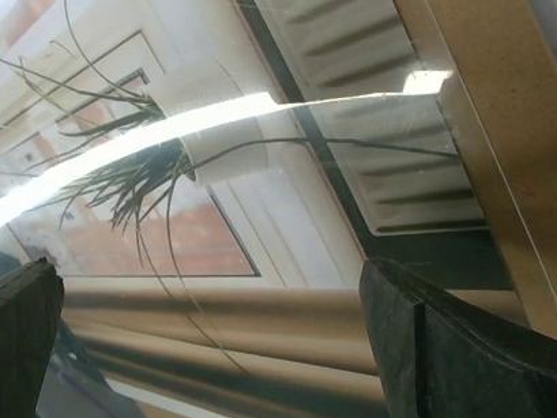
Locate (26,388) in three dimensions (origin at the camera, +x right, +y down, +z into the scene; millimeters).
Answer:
(-57, 41, 118)

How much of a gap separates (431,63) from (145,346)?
298 mm

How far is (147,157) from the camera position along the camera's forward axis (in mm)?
233

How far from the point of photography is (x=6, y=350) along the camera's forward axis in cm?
10.6

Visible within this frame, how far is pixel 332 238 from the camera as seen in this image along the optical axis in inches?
7.57

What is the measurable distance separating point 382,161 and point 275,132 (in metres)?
0.038

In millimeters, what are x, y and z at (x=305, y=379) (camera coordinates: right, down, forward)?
(13, 81, 259)

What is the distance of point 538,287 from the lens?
154mm

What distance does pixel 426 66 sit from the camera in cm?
13.6

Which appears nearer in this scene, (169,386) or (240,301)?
(240,301)

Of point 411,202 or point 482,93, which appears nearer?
point 482,93

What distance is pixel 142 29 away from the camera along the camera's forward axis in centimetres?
18.9

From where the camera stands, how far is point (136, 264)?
0.303 m

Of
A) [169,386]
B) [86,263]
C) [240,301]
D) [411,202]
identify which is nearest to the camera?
[411,202]

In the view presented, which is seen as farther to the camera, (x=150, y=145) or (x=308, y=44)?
(x=150, y=145)

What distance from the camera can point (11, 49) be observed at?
0.252m

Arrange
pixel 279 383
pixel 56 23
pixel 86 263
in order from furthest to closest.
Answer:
pixel 86 263
pixel 279 383
pixel 56 23

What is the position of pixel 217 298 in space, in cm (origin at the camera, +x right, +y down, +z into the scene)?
(-3.1, 4.5, 26.7)

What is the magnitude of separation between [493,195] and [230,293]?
0.471 ft

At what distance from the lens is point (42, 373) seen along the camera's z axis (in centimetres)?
12.8

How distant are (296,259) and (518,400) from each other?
0.141 metres

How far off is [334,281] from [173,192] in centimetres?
8.2

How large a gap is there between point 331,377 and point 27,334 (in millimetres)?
157
